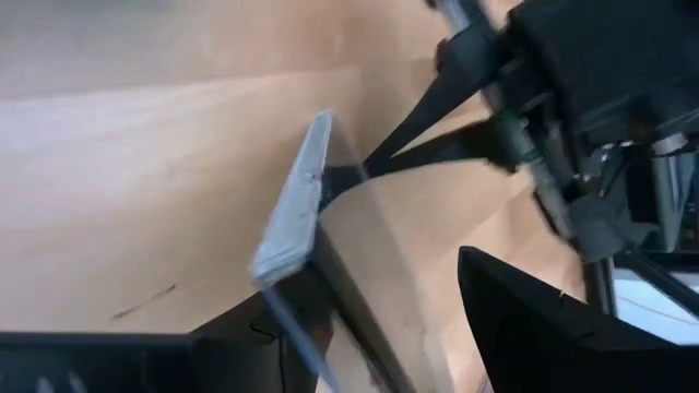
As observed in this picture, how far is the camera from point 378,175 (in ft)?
0.685

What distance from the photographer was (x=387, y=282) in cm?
22.6

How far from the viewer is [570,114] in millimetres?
133

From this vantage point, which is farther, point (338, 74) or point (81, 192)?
point (338, 74)

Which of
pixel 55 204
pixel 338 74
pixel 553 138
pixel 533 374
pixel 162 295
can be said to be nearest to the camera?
pixel 533 374

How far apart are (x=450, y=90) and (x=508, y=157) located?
1.78 inches

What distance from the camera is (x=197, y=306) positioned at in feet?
0.473

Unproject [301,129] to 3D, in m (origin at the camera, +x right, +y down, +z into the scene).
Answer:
(-0.027, -0.037, 0.186)

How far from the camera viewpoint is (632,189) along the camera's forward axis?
0.741 meters

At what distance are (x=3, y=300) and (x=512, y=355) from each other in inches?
5.58

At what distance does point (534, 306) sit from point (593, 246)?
14.2 cm

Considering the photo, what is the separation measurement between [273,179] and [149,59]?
0.231ft

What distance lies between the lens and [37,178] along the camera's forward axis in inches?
4.40

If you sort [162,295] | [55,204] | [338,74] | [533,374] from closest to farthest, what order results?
[533,374], [55,204], [162,295], [338,74]

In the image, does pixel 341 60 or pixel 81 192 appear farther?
pixel 341 60

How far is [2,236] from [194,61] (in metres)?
0.091

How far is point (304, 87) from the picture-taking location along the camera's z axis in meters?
0.188

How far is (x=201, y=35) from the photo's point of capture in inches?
5.95

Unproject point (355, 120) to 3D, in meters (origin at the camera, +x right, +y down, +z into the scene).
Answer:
(0.002, -0.048, 0.214)

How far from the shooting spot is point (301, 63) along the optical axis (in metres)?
0.188

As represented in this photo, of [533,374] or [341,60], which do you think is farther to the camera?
[341,60]

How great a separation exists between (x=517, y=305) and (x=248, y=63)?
0.153m

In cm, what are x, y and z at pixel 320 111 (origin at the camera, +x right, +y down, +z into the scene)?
(-1.8, -4.9, 19.5)
